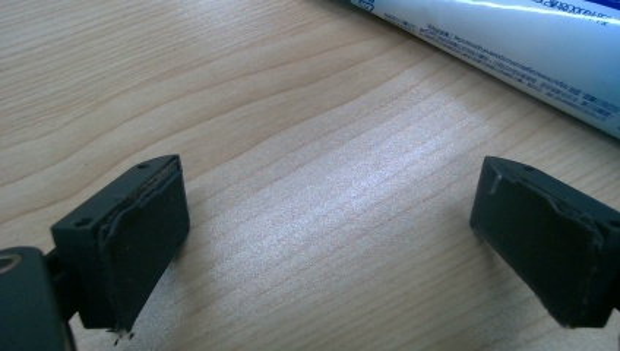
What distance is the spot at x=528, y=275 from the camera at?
About 0.070 metres from the camera.
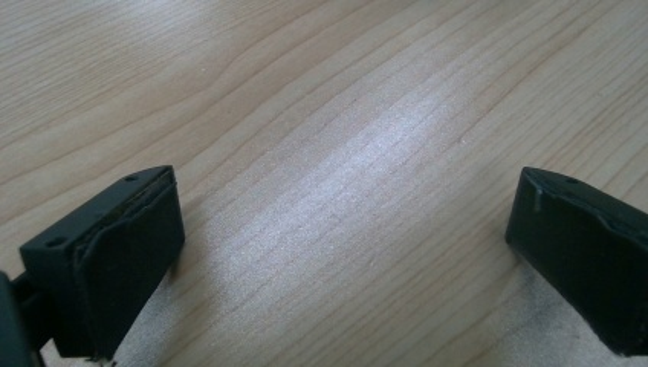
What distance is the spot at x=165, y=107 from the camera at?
About 0.113 metres from the camera.
